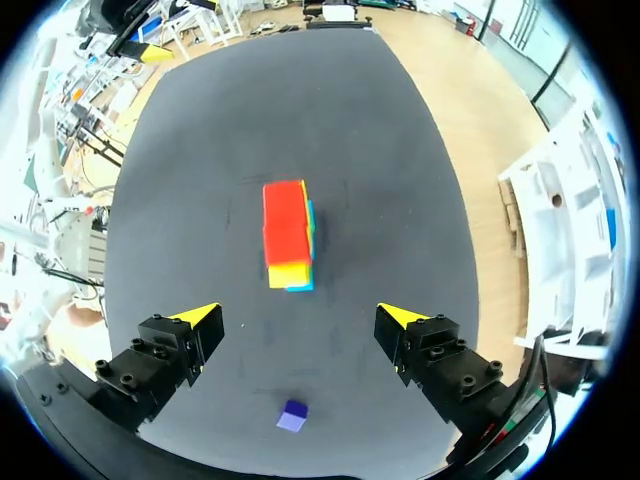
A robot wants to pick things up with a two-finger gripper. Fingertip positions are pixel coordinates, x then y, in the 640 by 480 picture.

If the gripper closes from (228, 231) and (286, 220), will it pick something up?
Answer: No

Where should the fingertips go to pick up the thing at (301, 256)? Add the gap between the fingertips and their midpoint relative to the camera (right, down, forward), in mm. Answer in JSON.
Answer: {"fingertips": [[261, 233], [324, 227]], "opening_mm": 54, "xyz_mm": [-12, -2, 178]}

